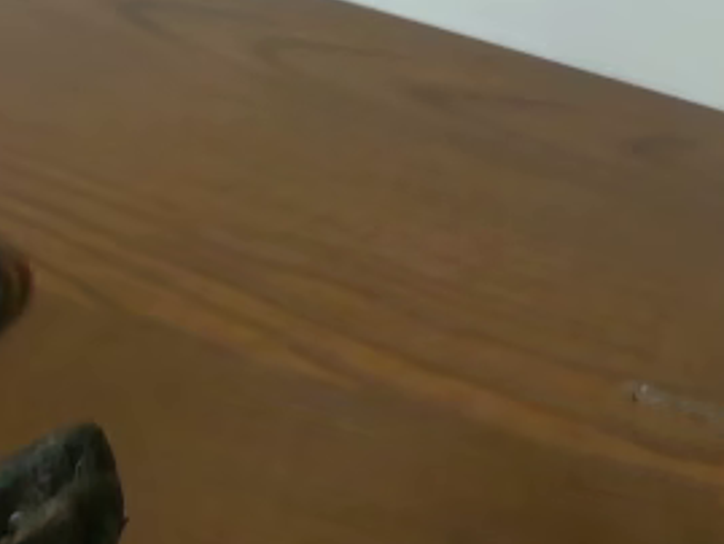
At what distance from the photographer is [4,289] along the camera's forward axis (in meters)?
0.360

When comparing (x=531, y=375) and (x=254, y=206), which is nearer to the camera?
(x=531, y=375)

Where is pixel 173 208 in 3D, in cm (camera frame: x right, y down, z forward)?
(-8.0, -2.9, 40.9)

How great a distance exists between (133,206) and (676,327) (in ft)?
0.809

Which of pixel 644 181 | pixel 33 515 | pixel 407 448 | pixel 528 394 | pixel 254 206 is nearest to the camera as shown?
pixel 33 515

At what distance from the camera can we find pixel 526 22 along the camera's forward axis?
0.574m

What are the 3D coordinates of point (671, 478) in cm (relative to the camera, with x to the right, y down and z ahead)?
(11.3, 7.6, 31.1)

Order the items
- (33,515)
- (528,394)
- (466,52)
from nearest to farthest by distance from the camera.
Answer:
(33,515) < (528,394) < (466,52)

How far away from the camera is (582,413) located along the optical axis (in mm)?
334

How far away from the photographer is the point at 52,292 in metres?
0.362

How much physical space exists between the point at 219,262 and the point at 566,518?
177 millimetres

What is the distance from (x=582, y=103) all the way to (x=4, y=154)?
1.062 feet

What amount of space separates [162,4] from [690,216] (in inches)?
13.95

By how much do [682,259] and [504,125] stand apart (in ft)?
0.463

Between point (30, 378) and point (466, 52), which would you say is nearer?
point (30, 378)

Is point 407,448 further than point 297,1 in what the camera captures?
No

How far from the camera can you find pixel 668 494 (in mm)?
306

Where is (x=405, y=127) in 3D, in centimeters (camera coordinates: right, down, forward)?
(2.5, -8.0, 48.9)

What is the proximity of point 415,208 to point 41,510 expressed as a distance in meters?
0.347

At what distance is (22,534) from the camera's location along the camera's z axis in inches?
3.44

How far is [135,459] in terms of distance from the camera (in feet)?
0.998

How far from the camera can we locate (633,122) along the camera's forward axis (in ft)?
1.738

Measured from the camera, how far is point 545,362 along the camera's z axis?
353mm
